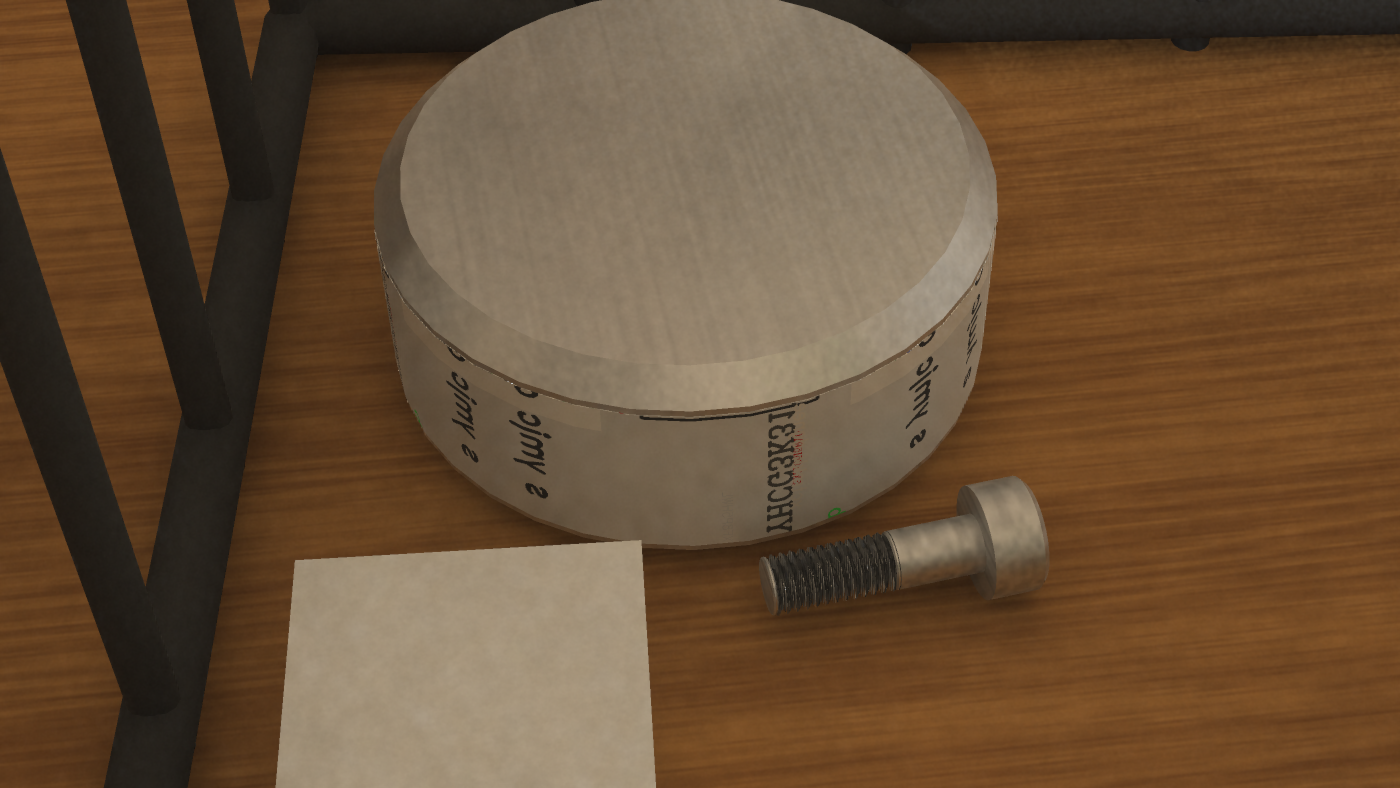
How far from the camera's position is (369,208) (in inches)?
13.04

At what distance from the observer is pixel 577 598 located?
229 millimetres

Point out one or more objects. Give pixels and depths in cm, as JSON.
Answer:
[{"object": "can", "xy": [687, 268], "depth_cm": 27.0}]

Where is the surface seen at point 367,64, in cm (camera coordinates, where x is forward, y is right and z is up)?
(35.6, -5.6, 5.6)

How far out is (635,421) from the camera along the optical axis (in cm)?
26.0

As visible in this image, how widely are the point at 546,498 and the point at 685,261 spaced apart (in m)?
0.04

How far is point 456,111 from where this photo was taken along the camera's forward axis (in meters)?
0.29

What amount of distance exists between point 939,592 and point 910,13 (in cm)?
11.4

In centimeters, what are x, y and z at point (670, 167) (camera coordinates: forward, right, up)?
(28.4, -0.4, 3.1)

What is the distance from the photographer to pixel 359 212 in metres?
0.33

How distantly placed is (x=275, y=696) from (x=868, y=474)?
0.08m

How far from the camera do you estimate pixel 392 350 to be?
1.016 ft

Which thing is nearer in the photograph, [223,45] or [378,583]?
[378,583]

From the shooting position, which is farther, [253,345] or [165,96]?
[165,96]

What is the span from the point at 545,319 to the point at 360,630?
54mm

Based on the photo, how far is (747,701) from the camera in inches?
10.48

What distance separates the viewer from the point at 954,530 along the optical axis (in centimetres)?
27.0

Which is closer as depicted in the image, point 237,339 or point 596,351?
point 596,351
